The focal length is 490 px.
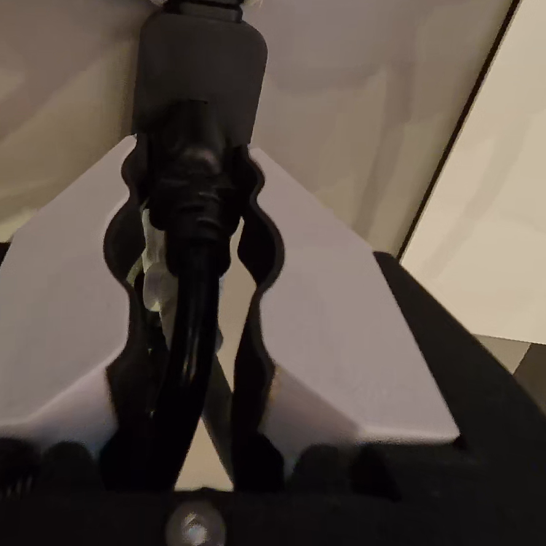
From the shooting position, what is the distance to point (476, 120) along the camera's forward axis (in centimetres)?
19.0

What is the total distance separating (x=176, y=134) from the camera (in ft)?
0.406

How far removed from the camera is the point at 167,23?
127 millimetres

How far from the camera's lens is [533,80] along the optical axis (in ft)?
0.610

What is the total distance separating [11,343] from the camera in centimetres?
7.1

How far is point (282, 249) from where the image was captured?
0.094 m

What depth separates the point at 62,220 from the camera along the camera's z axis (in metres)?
0.093

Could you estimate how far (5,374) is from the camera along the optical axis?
67mm

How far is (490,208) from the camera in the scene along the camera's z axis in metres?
0.213
